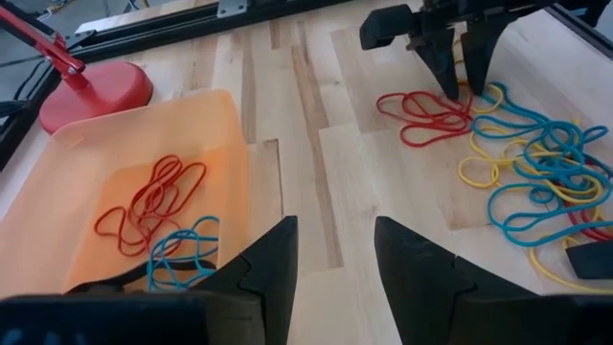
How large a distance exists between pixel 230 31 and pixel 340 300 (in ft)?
1.51

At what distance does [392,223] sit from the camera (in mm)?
98

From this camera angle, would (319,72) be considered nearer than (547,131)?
No

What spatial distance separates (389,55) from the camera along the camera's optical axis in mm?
392

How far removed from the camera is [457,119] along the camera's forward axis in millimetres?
308

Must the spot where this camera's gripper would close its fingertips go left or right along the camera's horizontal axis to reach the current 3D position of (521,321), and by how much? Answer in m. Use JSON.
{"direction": "right", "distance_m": 0.020}

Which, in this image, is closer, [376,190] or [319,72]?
[376,190]

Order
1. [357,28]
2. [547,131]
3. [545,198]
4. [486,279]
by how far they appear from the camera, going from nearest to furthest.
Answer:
[486,279] → [545,198] → [547,131] → [357,28]

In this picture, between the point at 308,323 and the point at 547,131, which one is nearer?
the point at 308,323

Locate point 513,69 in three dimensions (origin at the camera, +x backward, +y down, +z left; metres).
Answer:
(-0.338, -0.117, -0.226)

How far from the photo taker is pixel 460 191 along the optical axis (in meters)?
0.26

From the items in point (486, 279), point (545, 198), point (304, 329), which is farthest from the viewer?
point (545, 198)

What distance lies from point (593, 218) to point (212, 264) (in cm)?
29.1

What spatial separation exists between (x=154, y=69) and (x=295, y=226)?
1.581 feet

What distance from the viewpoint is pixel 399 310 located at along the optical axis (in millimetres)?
84

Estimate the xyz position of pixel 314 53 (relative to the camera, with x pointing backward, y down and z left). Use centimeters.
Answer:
(-42.4, -16.7, -0.7)

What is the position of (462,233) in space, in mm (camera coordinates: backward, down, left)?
(-237, 44, -118)

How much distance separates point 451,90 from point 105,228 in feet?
1.21

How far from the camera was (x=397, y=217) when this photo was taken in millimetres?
256

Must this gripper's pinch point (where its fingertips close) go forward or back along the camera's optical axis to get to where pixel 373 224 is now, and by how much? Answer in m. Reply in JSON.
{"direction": "forward", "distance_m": 0.146}

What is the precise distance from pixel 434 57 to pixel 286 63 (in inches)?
7.72

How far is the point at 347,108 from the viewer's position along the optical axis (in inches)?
13.61

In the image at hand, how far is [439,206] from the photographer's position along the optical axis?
0.836 ft

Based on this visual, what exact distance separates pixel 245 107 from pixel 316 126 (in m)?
0.10

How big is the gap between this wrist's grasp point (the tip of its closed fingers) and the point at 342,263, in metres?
0.14

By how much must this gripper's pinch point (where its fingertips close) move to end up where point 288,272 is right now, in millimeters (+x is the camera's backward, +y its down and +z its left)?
(27, 7, 16)

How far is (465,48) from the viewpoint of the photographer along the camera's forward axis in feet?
1.05
